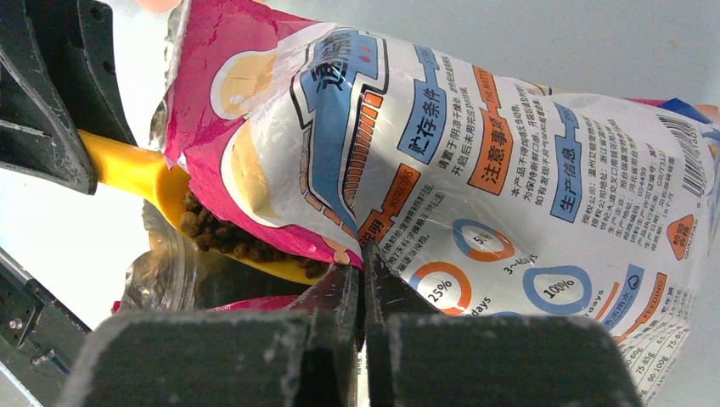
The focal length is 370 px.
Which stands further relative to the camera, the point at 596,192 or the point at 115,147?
the point at 115,147

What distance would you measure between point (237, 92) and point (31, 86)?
14.3 cm

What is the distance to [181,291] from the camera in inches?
7.32

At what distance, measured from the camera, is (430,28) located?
0.347 meters

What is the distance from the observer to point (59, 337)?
465mm

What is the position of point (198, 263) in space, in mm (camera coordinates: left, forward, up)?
(87, 192, -31)

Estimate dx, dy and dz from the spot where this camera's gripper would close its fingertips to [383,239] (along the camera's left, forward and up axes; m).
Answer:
(-0.008, -0.015, 0.005)

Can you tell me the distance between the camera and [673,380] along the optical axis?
291 millimetres

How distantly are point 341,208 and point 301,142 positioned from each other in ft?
0.081

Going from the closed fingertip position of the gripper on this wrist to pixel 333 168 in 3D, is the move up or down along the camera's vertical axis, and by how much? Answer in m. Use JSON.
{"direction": "up", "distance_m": 0.029}

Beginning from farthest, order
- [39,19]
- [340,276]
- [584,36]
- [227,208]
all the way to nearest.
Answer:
[584,36] > [39,19] > [227,208] > [340,276]

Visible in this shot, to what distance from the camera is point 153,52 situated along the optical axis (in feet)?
1.426

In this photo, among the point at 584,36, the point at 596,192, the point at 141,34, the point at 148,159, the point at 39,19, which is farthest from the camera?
the point at 141,34

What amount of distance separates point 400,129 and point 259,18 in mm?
67

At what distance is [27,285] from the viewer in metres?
0.483

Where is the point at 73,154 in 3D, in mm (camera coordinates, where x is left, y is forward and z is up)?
(150, 187, 26)

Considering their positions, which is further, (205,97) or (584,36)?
(584,36)

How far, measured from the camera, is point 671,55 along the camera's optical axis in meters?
0.294

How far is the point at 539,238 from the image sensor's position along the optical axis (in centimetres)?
13.8

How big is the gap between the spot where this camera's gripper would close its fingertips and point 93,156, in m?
0.154

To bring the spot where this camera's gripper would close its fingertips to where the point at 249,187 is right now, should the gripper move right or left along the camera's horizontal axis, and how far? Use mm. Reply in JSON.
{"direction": "left", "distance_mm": 35}

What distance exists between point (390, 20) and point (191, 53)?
0.901ft

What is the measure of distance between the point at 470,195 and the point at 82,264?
0.519 metres

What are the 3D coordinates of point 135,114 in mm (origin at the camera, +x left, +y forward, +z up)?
(277, 440, 109)

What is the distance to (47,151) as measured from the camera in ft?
0.633

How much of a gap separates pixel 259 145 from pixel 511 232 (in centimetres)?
9.5

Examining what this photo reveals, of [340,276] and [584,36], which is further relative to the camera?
[584,36]
